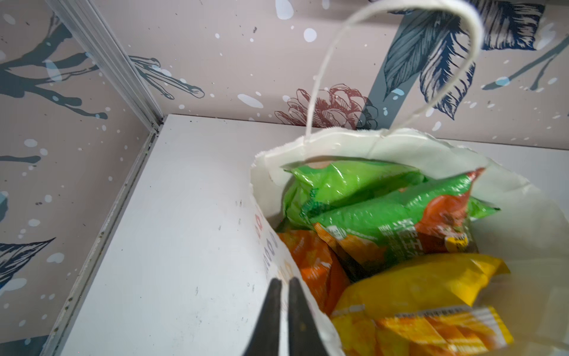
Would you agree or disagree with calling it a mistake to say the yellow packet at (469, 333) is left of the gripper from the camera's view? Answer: agree
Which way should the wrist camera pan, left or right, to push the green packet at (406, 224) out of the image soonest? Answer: left
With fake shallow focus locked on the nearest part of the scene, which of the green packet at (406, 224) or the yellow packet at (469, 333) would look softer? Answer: the green packet
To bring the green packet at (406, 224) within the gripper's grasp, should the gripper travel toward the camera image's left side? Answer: no
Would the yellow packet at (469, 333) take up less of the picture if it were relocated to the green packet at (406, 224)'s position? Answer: yes
